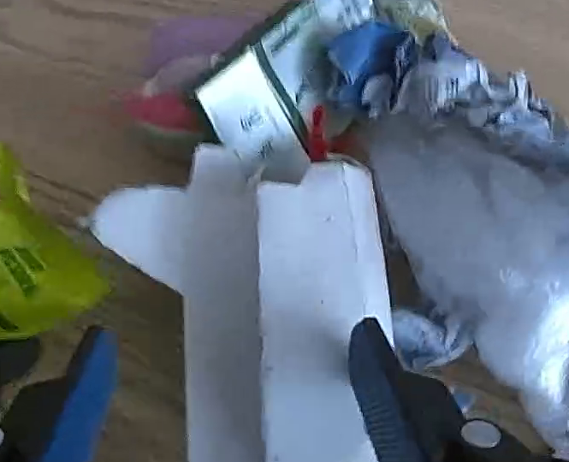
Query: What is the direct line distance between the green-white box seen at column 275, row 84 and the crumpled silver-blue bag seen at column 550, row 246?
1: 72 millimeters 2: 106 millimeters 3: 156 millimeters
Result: 2
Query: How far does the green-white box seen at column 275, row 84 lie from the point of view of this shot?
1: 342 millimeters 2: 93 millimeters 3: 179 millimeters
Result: 3
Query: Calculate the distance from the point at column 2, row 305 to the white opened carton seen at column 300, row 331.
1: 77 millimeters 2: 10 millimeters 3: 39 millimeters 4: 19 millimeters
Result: 1
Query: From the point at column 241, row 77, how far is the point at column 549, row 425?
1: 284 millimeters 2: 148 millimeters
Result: 2
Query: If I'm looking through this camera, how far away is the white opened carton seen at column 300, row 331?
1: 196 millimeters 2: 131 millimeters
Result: 2
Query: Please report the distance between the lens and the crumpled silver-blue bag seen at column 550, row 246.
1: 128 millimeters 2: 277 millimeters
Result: 1
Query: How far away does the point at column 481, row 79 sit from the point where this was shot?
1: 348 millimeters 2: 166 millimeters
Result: 2
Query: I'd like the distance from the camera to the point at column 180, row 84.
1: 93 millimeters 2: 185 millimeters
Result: 2
